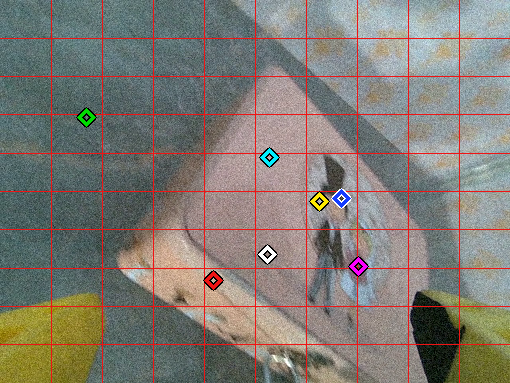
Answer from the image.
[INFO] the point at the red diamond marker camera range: 0.16 metres
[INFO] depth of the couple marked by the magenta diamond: 0.23 metres
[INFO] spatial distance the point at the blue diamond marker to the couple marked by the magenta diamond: 0.05 metres
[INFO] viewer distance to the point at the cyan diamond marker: 0.20 metres
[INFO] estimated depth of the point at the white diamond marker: 0.17 metres
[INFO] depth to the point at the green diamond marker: 0.22 metres
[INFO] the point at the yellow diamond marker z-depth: 0.22 metres
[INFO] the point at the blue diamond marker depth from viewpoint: 0.24 metres
